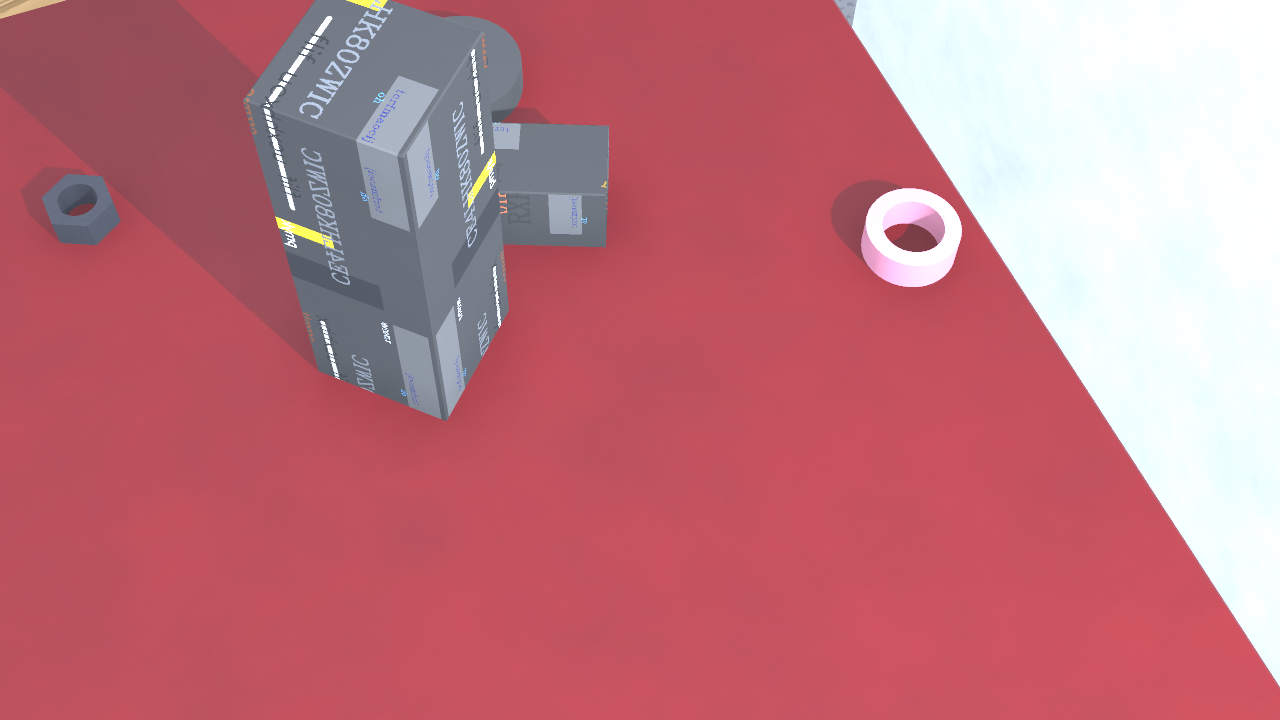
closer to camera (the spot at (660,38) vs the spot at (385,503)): The spot at (385,503).
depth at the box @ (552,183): 83.9 cm.
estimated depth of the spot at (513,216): 85.3 cm.
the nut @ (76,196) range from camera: 87.6 cm.
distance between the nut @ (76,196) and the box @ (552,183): 25.3 cm.
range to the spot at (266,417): 81.8 cm.
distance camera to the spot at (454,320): 77.4 cm.
